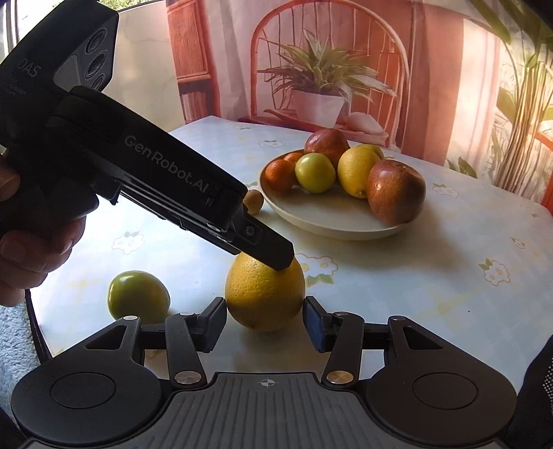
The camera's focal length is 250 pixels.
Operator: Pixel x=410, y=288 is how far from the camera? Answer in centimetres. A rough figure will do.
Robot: 19 centimetres
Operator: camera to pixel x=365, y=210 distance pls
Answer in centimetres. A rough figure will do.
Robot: 27 centimetres
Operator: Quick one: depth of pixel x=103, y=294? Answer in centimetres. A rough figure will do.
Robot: 21 centimetres
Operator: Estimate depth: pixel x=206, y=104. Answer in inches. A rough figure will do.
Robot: 29 inches
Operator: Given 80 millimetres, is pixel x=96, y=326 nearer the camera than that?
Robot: no
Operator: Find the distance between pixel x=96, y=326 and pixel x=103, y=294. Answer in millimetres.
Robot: 37 millimetres
